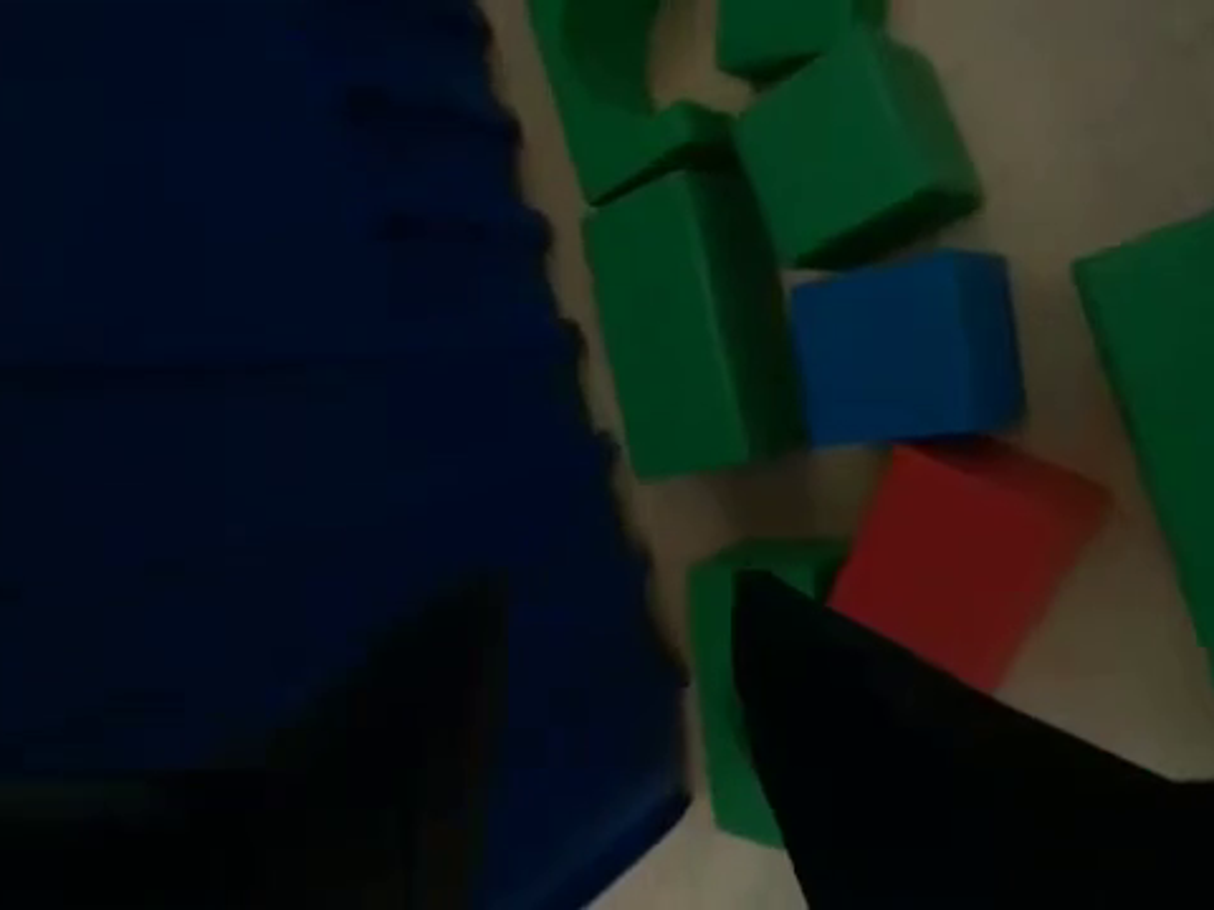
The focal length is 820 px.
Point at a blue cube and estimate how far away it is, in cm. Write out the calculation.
Position in the image: (906, 324)
Edges: (800, 364), (1015, 334)
Size in the image = √((1015 − 800)² + (364 − 334)²) = 217 px
Real size ≈ 3.8 cm
Distance = focal length × real size ÷ size in the image = 820 × 3.8 ÷ 217 = 14.4 cm
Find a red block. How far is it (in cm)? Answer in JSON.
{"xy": [985, 519], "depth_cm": 13.1}
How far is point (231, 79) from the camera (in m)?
0.157
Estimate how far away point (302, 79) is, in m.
0.170
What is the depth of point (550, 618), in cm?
18.8
